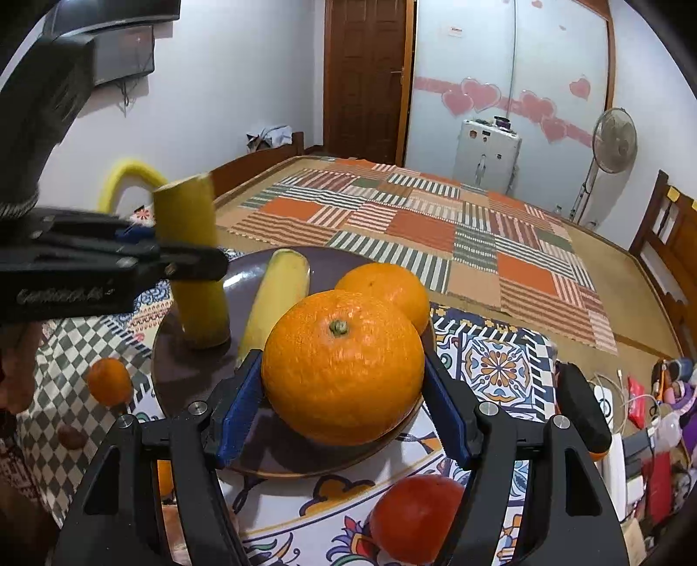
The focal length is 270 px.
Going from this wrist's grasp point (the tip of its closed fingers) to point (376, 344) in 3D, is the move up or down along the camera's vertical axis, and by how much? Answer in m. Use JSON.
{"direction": "up", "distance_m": 0.018}

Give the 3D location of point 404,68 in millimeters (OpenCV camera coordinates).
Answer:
(436, -1518, 1353)

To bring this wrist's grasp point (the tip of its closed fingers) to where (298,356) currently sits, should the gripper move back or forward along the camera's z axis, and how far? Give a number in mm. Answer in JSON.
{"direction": "back", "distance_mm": 39}

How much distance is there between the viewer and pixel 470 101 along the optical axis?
136.2cm

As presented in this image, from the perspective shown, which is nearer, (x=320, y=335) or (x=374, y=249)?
(x=320, y=335)

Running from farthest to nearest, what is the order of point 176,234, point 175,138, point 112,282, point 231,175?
point 175,138 > point 231,175 > point 176,234 > point 112,282

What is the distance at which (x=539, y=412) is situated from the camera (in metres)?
0.14

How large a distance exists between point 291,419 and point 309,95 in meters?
2.87

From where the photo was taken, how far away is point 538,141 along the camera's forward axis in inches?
50.40

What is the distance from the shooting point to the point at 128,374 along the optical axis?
14.7 cm

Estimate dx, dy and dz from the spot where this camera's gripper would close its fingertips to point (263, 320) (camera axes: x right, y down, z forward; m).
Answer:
(-0.046, -0.018, 0.023)

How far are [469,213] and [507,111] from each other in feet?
4.21

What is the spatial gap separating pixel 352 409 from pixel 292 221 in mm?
691

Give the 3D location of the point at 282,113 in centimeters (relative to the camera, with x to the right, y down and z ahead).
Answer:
(-49.9, -150.0, 190.7)

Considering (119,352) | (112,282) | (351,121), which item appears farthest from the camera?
(351,121)

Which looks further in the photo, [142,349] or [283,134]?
[283,134]

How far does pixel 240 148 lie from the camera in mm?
1629

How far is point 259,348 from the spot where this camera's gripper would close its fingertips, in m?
0.05

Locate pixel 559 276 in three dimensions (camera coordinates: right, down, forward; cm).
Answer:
(61.4, -3.6, 57.4)

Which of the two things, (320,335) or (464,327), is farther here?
(464,327)

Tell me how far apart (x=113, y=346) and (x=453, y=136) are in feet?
6.79

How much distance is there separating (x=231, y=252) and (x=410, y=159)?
1.92 m

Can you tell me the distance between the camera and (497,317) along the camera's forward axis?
46.7 cm

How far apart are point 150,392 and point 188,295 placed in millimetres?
89

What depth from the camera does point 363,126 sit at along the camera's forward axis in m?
2.29

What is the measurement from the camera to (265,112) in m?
1.71

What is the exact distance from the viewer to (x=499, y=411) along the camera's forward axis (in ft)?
0.22
